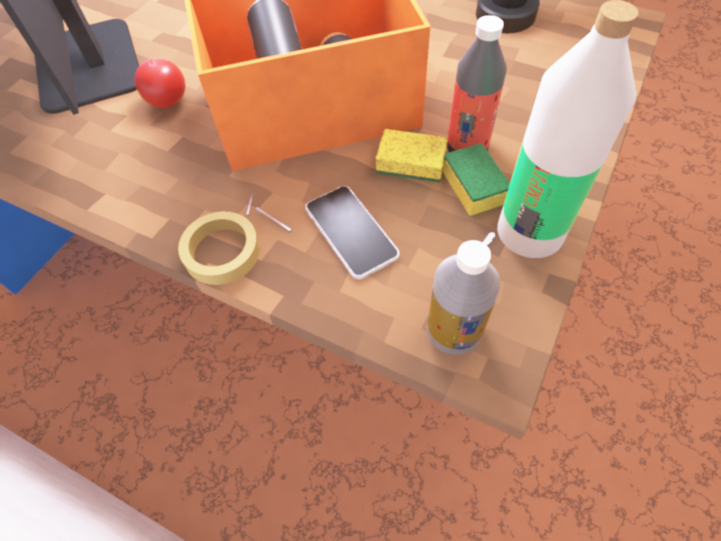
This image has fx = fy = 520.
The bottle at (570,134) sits 0.502 m from the camera.
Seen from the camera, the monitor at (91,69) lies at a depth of 0.905 m.
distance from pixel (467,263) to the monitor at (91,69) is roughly 0.784 m
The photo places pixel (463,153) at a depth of 0.731 m.
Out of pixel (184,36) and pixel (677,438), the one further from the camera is pixel (677,438).
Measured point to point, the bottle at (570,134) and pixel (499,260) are 0.212 m apart.
